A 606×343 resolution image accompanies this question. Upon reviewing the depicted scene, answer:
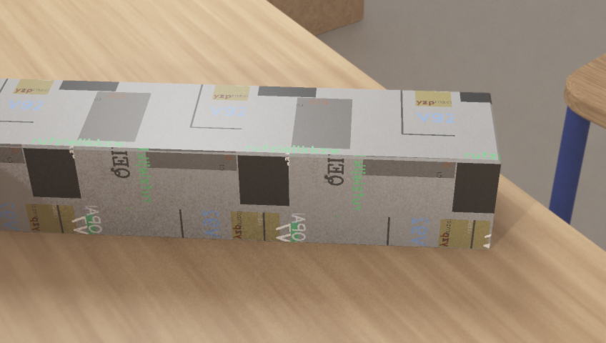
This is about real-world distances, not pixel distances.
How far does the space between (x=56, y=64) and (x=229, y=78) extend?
2.94 inches

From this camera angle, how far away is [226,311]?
1.010 feet

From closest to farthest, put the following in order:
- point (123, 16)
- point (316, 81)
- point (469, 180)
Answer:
point (469, 180) < point (316, 81) < point (123, 16)

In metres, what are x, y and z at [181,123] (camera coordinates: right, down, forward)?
(-0.039, -0.015, 0.324)

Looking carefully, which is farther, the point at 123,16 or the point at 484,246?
the point at 123,16

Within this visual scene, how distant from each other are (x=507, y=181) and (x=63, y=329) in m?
0.162

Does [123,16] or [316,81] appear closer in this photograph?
[316,81]

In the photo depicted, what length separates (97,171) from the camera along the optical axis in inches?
12.58

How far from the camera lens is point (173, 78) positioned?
0.415m

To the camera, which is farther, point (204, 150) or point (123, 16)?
point (123, 16)

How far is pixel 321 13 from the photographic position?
208.3 cm

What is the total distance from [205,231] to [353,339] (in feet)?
0.214

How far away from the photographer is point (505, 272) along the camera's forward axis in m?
0.321

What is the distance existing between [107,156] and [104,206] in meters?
0.020

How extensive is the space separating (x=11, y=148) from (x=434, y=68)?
1.737 m

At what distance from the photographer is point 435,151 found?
1.021 feet

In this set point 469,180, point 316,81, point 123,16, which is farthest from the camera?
point 123,16

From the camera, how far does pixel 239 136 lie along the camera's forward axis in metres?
0.319

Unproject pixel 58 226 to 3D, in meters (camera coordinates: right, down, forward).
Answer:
(-0.081, 0.018, 0.335)

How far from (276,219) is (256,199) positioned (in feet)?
0.034

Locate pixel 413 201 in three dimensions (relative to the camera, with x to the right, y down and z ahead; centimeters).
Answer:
(3.5, 1.0, 31.9)

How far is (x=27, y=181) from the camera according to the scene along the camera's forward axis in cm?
32.4

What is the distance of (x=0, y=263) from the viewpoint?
326 millimetres
